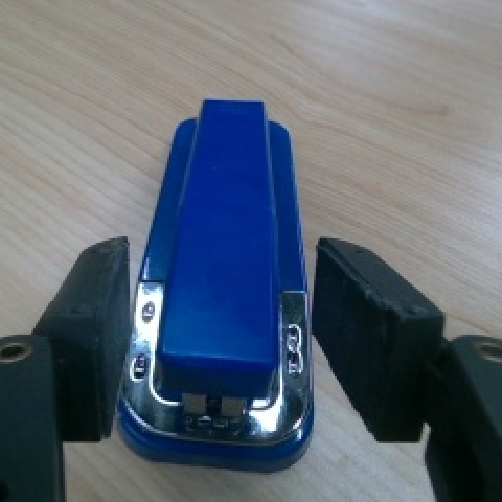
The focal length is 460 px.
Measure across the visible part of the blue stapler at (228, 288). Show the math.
Real size: about 11.9 cm
Endpoints: (210, 465), (247, 103)
Size in pixels = sqrt((247 - 210)^2 + (465 - 103)^2) = 364 px
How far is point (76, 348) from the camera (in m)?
0.072
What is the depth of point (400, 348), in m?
0.072
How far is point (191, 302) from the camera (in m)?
0.109
